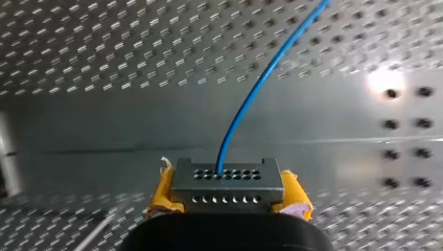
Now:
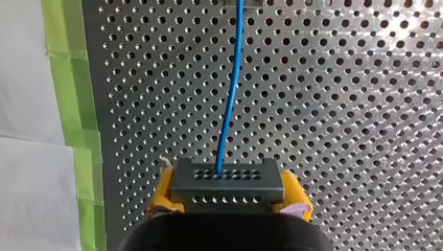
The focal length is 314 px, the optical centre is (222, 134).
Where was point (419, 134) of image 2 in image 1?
out of view
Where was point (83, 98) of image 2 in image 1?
out of view
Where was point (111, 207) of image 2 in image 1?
out of view
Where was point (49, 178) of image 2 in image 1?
out of view
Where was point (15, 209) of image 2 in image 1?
out of view
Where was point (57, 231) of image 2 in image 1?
out of view
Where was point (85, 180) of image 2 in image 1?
out of view
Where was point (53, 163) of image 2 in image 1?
out of view
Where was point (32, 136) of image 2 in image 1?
out of view
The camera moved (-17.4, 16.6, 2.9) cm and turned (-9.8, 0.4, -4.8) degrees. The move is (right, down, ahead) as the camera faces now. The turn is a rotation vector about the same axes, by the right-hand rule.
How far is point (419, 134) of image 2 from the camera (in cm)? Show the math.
Match in image 1: out of view, so can't triangulate
Depth by eye ≈ 37.0 cm
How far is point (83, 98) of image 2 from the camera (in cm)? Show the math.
Match in image 1: out of view, so can't triangulate
Depth by eye ≈ 40.3 cm
